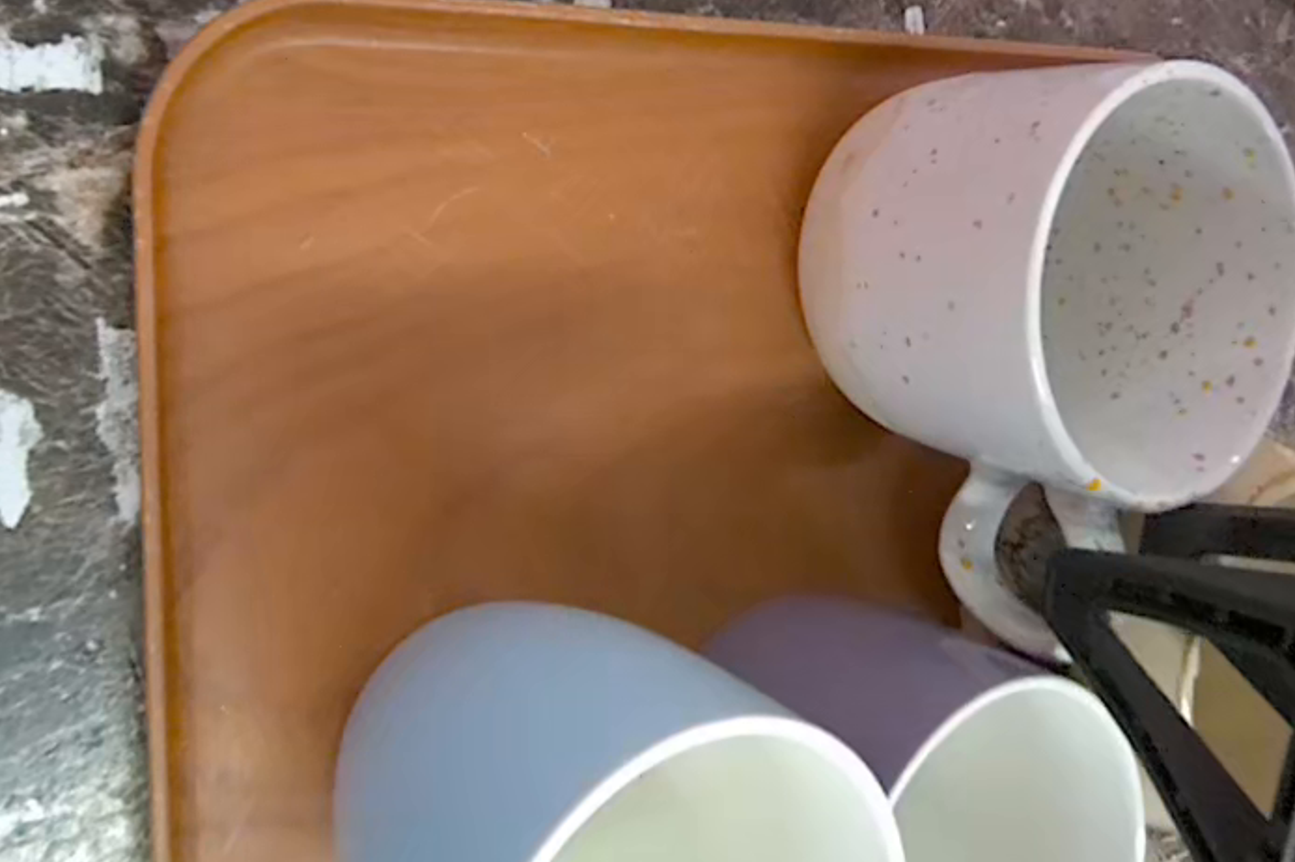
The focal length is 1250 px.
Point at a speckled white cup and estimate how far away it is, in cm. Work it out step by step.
Pixel: (1053, 161)
Edge pixels: (953, 77), (1195, 497)
Size in the image = sqrt((1195 - 953)**2 + (497 - 77)**2) = 485 px
True size ~ 10.3 cm
Distance from the camera = focal length * true size / size in the image = 1250 * 10.3 / 485 = 26.5 cm
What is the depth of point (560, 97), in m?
0.28
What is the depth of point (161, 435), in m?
0.24
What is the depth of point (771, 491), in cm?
32.2
